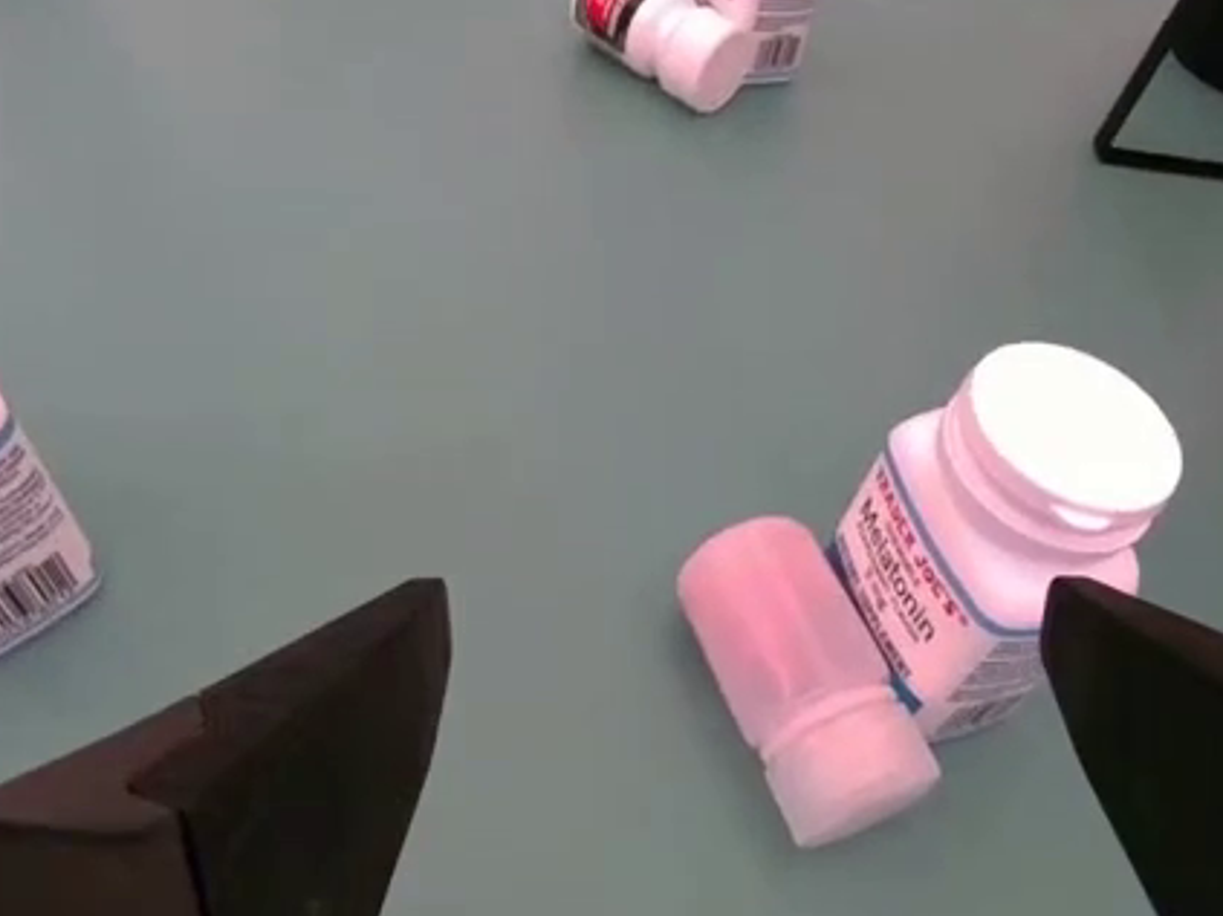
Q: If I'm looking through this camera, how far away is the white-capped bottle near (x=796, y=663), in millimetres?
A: It's 186 mm away.
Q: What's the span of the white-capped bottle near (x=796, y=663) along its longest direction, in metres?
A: About 0.064 m.
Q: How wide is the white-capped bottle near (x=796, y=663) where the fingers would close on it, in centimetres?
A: 3.1 cm, roughly.
